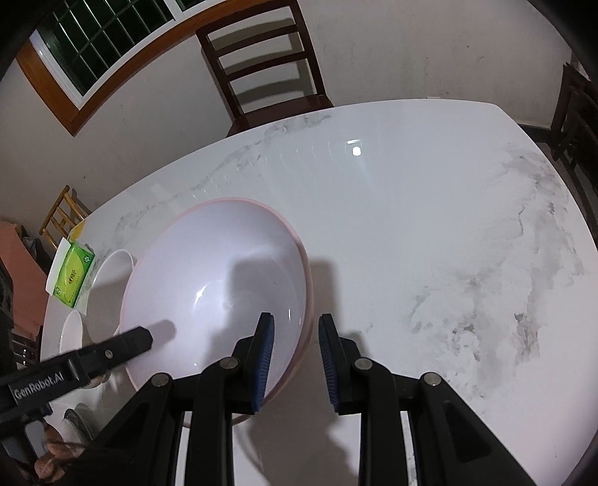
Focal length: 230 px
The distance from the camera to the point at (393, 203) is 0.209 metres.
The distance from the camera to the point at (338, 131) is 0.285 metres.
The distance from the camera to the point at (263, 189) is 0.269 metres.
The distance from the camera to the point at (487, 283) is 0.147 metres.
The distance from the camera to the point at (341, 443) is 0.129 metres.
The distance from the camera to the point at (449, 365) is 0.132 metres.
